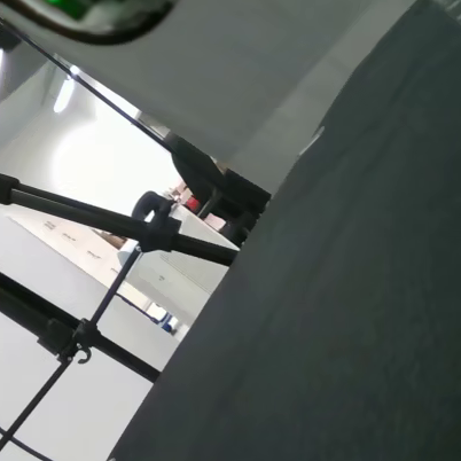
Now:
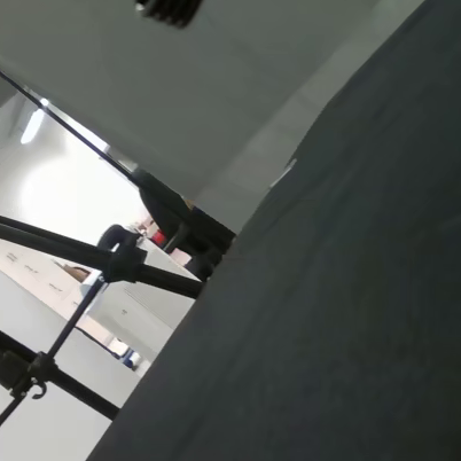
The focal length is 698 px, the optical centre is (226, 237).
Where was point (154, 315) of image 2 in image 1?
[190, 281]
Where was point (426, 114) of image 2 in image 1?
[447, 86]
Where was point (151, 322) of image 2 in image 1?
[188, 288]
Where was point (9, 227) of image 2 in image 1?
[49, 201]
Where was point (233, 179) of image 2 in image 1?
[264, 143]
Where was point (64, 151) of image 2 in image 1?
[96, 119]
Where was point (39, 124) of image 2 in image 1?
[71, 92]
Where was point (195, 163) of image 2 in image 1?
[226, 128]
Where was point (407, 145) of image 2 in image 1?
[429, 117]
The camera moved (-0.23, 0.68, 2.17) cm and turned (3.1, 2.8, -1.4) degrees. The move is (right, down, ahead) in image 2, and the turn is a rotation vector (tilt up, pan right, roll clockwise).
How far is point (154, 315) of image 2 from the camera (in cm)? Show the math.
Same point in image 1: (190, 281)
Lens distortion: small
Corrected for the turn = (190, 281) rotated by (-3.1, -2.8, 1.4) degrees = (154, 318)
Parallax in y = 318 - 315 = 3 px, too small to triangulate
Estimated depth ~ 266.3 cm
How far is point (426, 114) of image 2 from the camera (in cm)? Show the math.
Same point in image 1: (447, 86)
Lens distortion: small
Corrected for the turn = (447, 86) rotated by (-3.1, -2.8, 1.4) degrees = (411, 132)
Parallax in y = 132 - 114 = 18 px
Pixels from centre = 132 - 237 = -105 px
Depth = (focal length * move down - pixels from centre * move ahead) / parallax = (698 * 0.68 - (-105) * 2.17) / 18 = (474.64 - (-227.85)) / 18 = 702.49 / 18 = 39.0 cm
